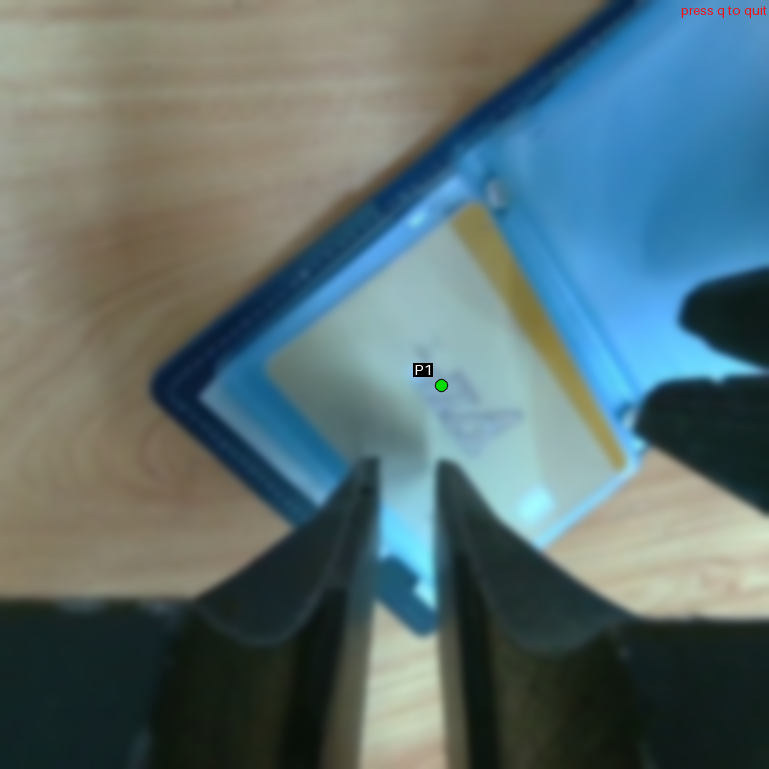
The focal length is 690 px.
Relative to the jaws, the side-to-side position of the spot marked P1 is 8 mm right.
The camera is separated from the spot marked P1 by 155 mm.
